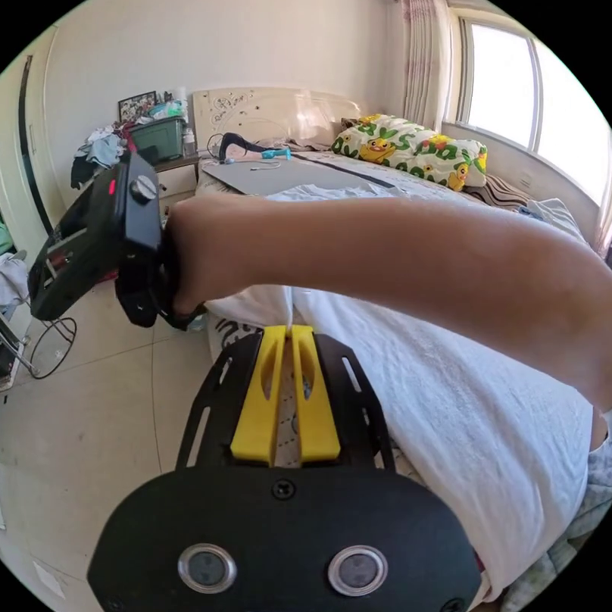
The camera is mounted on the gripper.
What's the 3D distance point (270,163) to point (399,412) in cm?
132.6
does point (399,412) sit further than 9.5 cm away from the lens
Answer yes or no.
Yes
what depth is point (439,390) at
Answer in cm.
16.1
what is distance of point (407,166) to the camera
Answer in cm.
130.2
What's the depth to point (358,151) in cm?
149.2
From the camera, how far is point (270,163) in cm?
107.0
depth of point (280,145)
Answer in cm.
162.2
